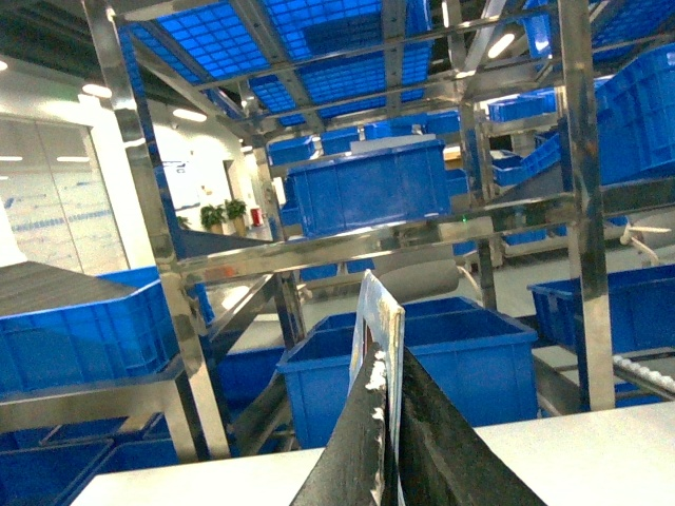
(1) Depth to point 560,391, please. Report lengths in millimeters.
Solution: 853 mm
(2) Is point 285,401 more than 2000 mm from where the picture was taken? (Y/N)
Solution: N
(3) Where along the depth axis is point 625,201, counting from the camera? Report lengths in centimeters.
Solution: 61.0 cm
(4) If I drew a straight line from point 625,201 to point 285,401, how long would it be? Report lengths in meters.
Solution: 0.913 m
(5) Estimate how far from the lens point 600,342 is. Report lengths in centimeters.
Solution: 66.4 cm
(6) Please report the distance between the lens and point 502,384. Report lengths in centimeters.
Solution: 76.5 cm
